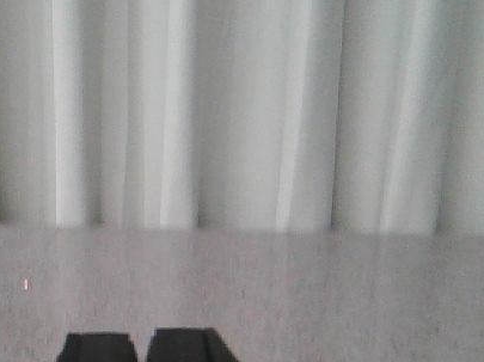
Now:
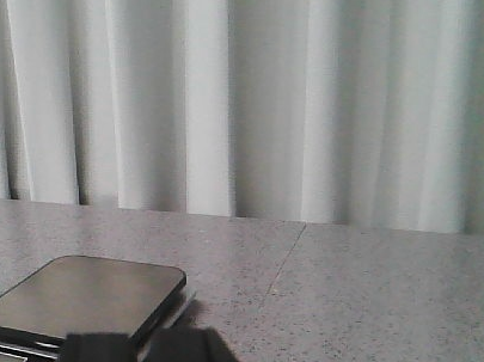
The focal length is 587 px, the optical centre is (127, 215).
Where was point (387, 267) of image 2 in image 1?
[132, 256]
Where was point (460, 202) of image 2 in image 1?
[192, 200]
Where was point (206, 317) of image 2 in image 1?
out of view
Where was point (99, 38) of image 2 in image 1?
out of view
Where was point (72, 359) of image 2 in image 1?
on the gripper
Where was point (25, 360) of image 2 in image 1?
out of view
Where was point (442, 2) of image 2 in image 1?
[167, 18]
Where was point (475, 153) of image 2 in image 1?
[201, 156]
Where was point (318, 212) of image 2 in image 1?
[72, 215]
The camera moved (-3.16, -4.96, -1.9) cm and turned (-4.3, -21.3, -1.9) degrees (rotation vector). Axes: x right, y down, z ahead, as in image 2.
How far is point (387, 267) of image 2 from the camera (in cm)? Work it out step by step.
Match in image 1: (132, 256)
Lens distortion: small
Corrected for the turn = (132, 256) rotated by (4.3, 21.3, 1.9) degrees = (361, 217)
Shift in y = 217 − 267 = -50 px
Pixels from centre = 217 − 215 = 2 px
Depth = (focal length × move down − pixels from centre × move ahead) ÷ shift = (587 × (-4.96) − 2 × (-1.9)) ÷ (-50) = (-2911.52 − (-3.8)) ÷ (-50) = -2907.72 ÷ (-50) = 58.2 cm
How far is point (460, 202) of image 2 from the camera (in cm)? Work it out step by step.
Match in image 1: (192, 200)
Lens distortion: small
Corrected for the turn = (192, 200) rotated by (4.3, 21.3, 1.9) degrees = (437, 157)
Shift in y = 157 − 202 = -45 px
Pixels from centre = 157 − 215 = -58 px
Depth = (focal length × move down − pixels from centre × move ahead) ÷ shift = (587 × (-4.96) − (-58) × (-1.9)) ÷ (-45) = (-2911.52 − 110.2) ÷ (-45) = -3021.72 ÷ (-45) = 67.1 cm
